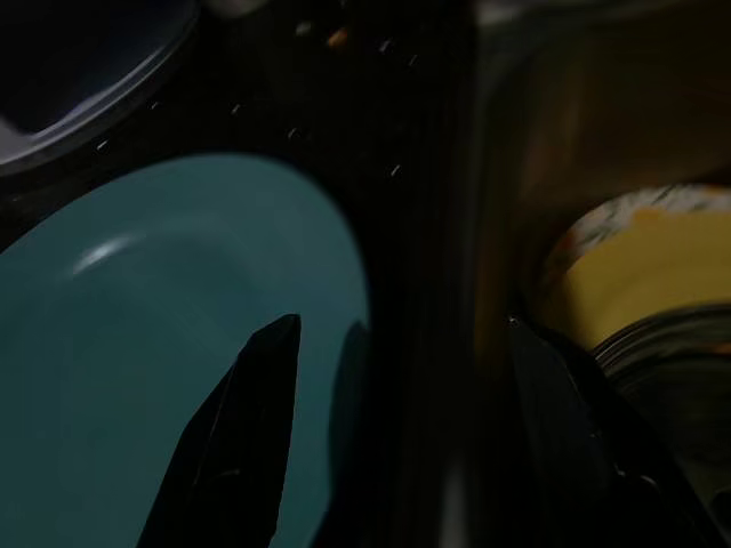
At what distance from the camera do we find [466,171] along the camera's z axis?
0.693 feet

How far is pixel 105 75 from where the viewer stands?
12.81 inches

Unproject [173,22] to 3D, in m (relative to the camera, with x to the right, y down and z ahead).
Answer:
(-0.145, -0.182, 0.350)

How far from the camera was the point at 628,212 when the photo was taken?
1.211 feet

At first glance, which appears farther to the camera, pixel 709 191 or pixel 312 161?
pixel 709 191

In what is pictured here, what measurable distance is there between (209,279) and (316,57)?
0.172 metres

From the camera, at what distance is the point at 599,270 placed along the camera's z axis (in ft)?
1.152

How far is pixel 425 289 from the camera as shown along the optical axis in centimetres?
16.3

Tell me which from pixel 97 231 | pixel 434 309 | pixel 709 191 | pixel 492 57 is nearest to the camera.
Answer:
pixel 434 309

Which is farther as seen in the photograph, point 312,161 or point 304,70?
point 304,70

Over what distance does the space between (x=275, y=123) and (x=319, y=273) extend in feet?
0.425

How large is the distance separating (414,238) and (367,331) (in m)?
0.050

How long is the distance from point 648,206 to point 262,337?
0.372 metres

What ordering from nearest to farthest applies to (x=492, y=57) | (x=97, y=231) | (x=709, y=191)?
(x=97, y=231) < (x=492, y=57) < (x=709, y=191)

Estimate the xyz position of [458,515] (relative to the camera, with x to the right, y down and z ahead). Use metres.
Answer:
(0.026, 0.069, 0.127)

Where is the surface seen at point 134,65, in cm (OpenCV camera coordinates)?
(-16.3, -13.9, 32.7)

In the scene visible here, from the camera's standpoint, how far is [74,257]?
0.211 m

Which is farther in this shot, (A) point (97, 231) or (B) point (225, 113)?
(B) point (225, 113)

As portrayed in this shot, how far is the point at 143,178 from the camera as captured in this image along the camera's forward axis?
212 mm

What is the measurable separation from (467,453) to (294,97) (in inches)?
8.34

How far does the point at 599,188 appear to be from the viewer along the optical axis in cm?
36.6

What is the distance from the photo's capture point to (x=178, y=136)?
0.285 meters
